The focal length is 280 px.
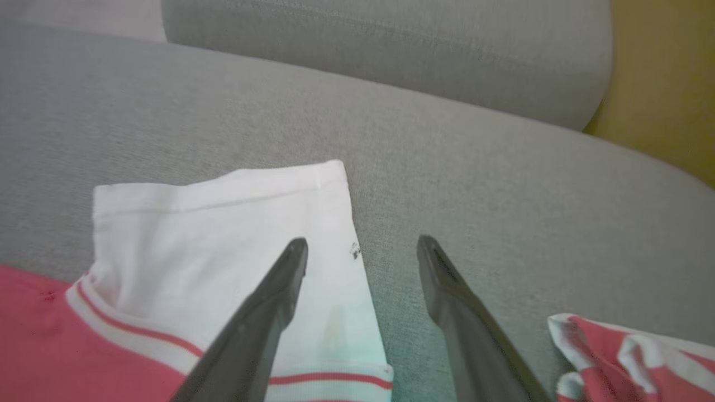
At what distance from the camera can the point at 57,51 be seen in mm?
206

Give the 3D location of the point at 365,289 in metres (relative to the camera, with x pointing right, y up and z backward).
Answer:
(0.004, -0.034, -0.141)

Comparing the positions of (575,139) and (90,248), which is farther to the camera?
(575,139)

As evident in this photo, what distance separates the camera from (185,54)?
0.207 metres

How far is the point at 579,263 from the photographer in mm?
155

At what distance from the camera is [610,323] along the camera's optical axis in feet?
0.473

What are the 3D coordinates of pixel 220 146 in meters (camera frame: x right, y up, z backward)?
(-0.086, 0.048, -0.170)

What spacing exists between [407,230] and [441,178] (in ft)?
0.142

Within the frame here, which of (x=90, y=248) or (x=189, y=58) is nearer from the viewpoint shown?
(x=90, y=248)

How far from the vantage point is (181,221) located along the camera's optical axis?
14.7 cm

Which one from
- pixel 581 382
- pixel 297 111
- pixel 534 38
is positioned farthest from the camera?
pixel 534 38

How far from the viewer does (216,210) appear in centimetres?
15.2

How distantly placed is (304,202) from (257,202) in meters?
0.027

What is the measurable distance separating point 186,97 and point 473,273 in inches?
8.58

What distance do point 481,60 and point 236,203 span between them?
0.267 m

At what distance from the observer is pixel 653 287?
155 mm

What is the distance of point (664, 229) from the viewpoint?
0.568 feet

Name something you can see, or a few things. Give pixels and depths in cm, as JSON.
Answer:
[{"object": "yellow wall", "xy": [659, 83], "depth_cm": 27.4}, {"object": "grey backrest", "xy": [391, 56], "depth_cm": 27.9}]
